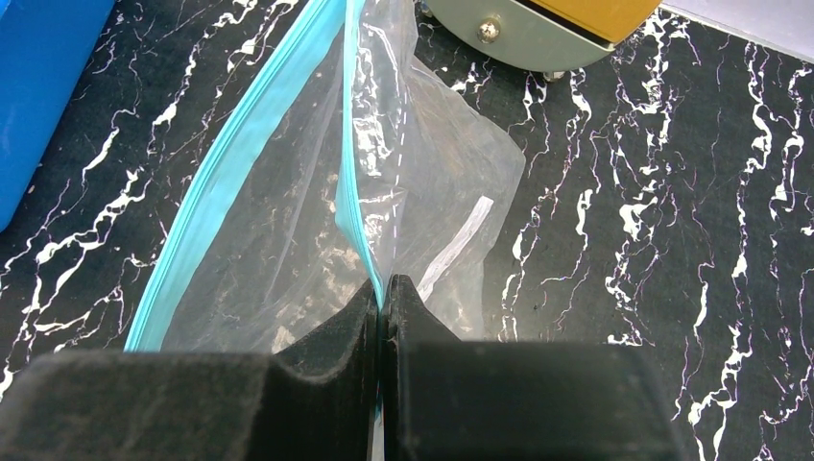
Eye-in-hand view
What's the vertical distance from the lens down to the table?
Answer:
384 mm.
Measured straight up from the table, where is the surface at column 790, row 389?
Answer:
0 mm.
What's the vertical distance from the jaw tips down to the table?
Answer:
235 mm.
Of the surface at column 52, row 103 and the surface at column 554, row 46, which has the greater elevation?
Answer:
The surface at column 554, row 46.
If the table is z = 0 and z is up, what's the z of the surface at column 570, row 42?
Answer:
82 mm.
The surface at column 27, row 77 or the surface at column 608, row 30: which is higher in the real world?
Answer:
The surface at column 608, row 30.
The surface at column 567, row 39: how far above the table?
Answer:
83 mm.
